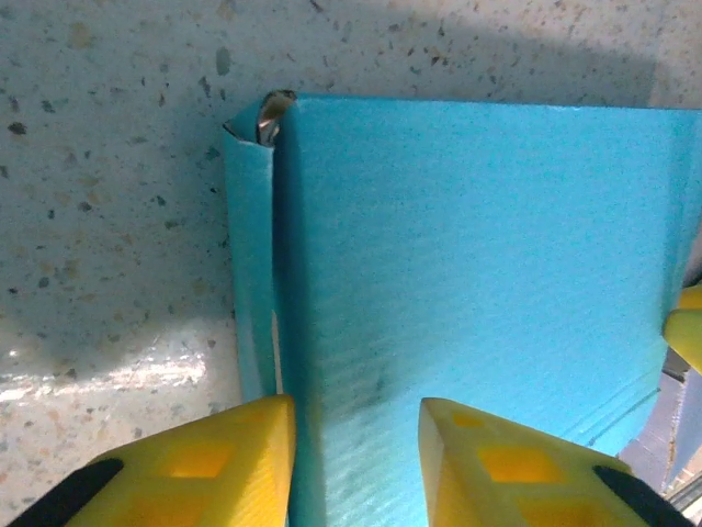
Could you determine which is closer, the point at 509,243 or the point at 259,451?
the point at 259,451

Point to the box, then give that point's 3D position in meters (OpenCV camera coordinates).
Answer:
[472,253], at (0.029, -0.002, 0.101)

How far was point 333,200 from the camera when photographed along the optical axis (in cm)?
8.0

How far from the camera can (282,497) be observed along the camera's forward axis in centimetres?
8.0

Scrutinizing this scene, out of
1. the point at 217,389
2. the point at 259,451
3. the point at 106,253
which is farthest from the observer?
the point at 217,389

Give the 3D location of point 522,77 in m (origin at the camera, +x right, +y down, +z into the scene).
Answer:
(0.058, -0.063, 0.143)

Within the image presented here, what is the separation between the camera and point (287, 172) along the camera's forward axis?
77mm

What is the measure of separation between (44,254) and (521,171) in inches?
4.24

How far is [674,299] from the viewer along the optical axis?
187mm

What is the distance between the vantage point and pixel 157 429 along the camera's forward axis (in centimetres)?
11.2

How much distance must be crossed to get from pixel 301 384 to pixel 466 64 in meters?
0.105

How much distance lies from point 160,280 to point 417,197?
0.062m

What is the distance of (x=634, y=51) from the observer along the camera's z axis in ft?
0.567

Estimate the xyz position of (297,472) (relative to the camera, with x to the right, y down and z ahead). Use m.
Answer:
(-0.012, 0.047, 0.095)

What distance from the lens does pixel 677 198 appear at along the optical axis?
15.6 centimetres

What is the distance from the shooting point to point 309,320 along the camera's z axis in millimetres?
83

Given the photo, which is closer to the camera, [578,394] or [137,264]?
[137,264]

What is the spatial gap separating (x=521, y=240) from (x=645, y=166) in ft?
0.208
